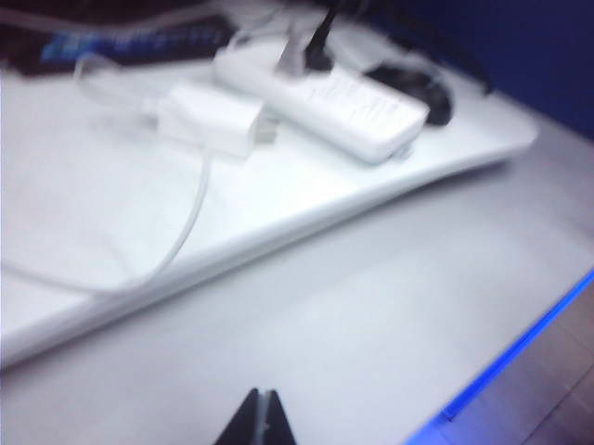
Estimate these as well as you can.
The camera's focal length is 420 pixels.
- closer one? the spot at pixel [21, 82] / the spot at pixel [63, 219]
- That would be the spot at pixel [63, 219].
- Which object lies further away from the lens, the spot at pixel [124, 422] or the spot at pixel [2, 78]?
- The spot at pixel [2, 78] lies farther out.
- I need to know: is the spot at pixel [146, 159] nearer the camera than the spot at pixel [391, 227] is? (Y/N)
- Y.
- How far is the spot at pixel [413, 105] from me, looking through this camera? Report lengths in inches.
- I'd say 14.3 inches.
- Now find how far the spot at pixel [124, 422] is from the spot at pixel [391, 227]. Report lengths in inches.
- About 9.6 inches, straight-line.
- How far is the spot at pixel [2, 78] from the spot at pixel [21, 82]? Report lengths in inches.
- They're about 0.6 inches apart.
